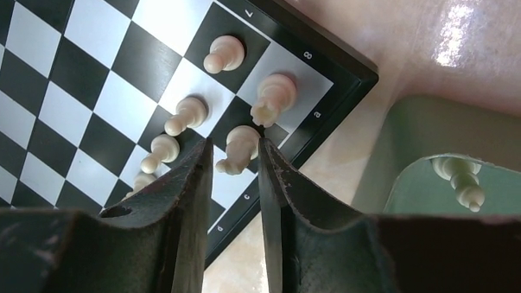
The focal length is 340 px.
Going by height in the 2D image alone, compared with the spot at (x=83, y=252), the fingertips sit higher.
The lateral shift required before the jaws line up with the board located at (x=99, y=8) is 0.068 metres to the left.
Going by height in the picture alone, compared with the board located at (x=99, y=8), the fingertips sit lower.
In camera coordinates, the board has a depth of 0.167 metres.
